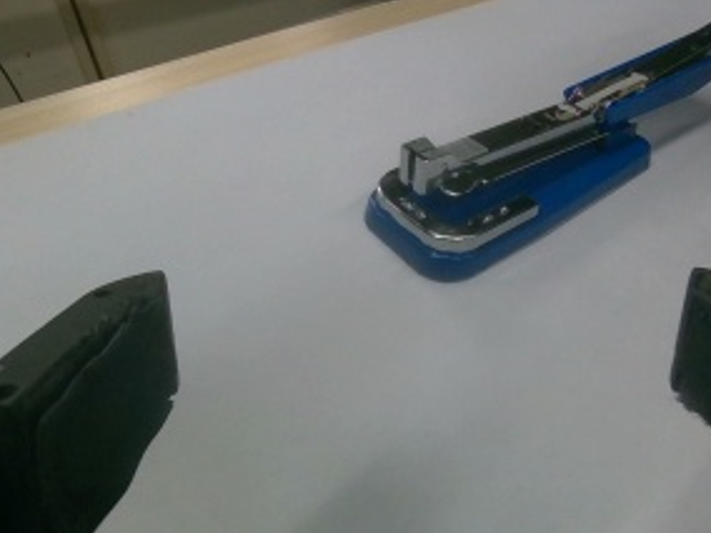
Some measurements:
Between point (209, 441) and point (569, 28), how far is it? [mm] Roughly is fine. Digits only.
365

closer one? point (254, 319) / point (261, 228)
point (254, 319)

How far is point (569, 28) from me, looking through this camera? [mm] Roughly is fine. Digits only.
376

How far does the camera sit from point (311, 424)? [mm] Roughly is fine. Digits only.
160

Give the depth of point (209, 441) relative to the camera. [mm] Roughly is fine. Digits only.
157

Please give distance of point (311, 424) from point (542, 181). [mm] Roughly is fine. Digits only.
137

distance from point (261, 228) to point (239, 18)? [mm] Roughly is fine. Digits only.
1415

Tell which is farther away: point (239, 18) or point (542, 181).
point (239, 18)

